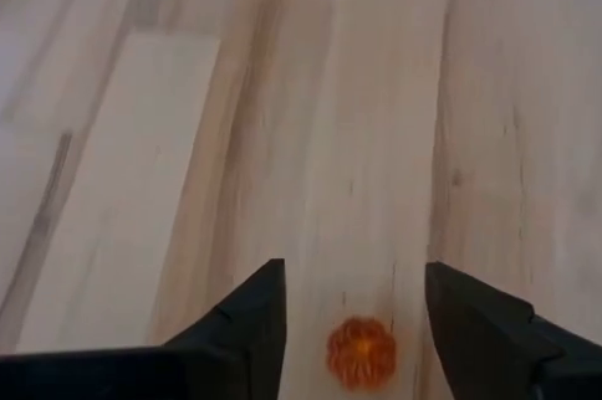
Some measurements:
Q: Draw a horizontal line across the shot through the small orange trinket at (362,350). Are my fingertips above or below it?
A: above
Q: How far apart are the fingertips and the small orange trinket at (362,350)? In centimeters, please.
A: 3.5 cm
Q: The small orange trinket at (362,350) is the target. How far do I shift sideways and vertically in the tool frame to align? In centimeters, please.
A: 0.2 cm left; 3.3 cm down
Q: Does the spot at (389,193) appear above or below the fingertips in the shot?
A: above
